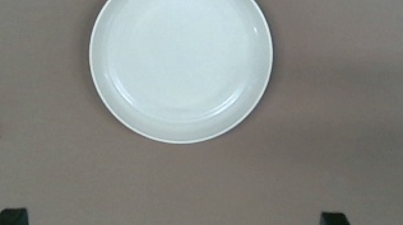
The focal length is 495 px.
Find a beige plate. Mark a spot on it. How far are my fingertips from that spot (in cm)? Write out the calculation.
Where the fingertips would meet: at (178, 222), depth ≈ 16.4 cm
Beige plate: at (180, 56), depth ≈ 55.5 cm
Ahead = object depth - fingertip depth = 55.5 - 16.4 = 39.1 cm
Right of the fingertips ≈ -2.4 cm
Down from the fingertips ≈ -4.6 cm
Distance = √(ahead² + right² + down²) = √(39.1² + (-2.4)² + (-4.6)²) = 39.4 cm
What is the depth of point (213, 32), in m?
0.550
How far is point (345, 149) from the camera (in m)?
0.590
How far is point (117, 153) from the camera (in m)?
0.580
